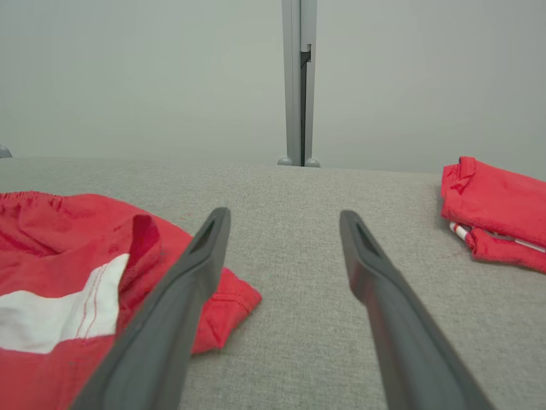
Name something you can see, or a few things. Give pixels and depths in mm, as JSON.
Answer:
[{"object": "shorts", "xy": [38, 274], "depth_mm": 185}]

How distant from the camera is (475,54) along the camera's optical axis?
1.663ft

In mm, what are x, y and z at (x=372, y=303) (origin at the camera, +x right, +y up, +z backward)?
(27, -27, -75)

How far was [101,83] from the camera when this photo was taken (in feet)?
2.416

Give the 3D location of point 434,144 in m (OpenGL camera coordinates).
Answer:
(0.370, 0.139, -0.618)

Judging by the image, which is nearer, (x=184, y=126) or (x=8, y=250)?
(x=8, y=250)

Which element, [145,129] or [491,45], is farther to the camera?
[145,129]

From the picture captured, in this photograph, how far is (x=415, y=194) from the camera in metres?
0.331

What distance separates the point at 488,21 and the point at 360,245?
63.9 cm

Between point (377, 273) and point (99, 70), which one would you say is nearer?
point (377, 273)

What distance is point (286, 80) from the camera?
2.036 feet

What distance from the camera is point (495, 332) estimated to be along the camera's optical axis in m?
0.179

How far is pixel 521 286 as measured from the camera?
0.684 ft

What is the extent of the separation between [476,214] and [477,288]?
7.5 cm

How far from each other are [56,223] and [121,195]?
10.7 centimetres

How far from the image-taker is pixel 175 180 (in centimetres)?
38.7

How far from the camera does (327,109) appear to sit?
2.076 ft

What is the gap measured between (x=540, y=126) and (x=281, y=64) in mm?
567
